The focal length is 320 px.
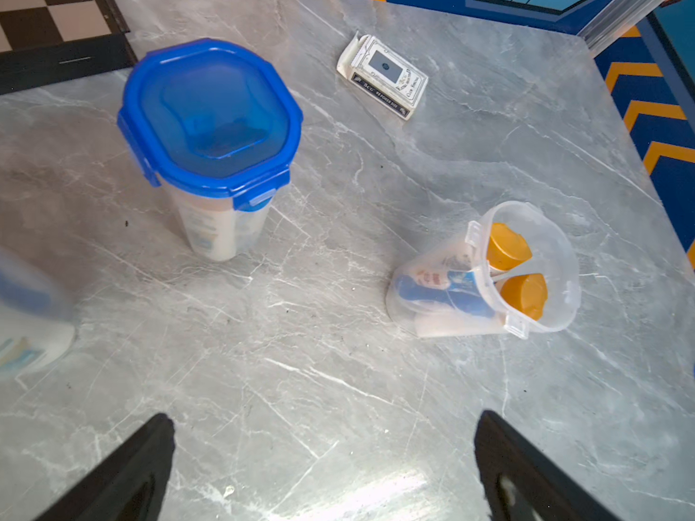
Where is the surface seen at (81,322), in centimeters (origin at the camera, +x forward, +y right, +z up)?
(22.7, -20.1, -4.3)

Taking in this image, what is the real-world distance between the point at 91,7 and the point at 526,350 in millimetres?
528

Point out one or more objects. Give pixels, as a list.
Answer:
- open cup (496, 276)

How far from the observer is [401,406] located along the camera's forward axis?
30.0cm

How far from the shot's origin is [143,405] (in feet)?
0.75

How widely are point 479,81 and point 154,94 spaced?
1.543 ft

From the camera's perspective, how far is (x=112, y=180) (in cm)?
26.0

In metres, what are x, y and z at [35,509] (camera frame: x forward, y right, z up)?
(0.195, -0.200, -0.150)

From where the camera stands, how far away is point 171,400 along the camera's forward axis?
0.24 meters

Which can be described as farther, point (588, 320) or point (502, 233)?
point (588, 320)

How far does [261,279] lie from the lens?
0.28m

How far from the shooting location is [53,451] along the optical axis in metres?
0.20

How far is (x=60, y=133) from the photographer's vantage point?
25.4 centimetres

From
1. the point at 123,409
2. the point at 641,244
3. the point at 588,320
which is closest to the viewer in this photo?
the point at 123,409

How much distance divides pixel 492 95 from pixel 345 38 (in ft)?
0.76

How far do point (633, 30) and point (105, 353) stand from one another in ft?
2.98

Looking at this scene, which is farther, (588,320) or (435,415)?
(588,320)

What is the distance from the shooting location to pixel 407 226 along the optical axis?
359 mm
